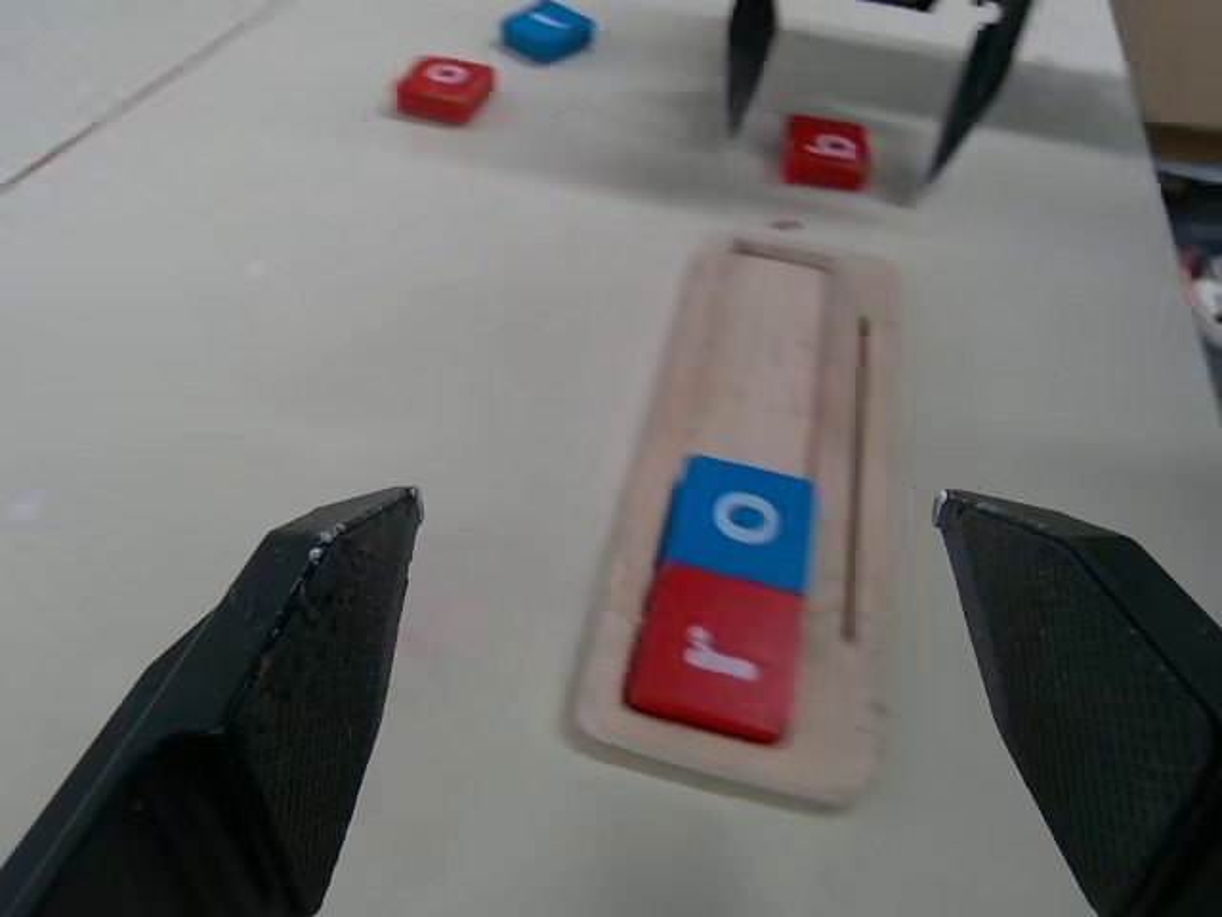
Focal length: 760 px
Operator: Planning a pinch grasp: is the wooden tray at (778, 371) narrower than the 8.1 cm finger gap?
A: No
B: Yes
Robot: B
